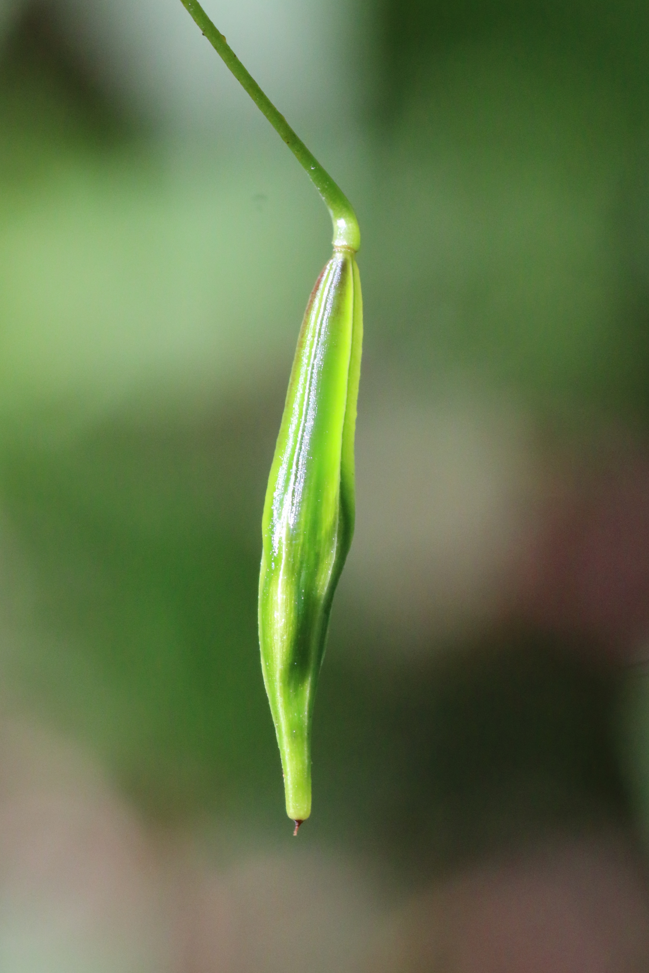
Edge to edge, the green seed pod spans 0.3 cm.
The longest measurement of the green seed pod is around 2.0 cm.
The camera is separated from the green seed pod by 3.9 cm.
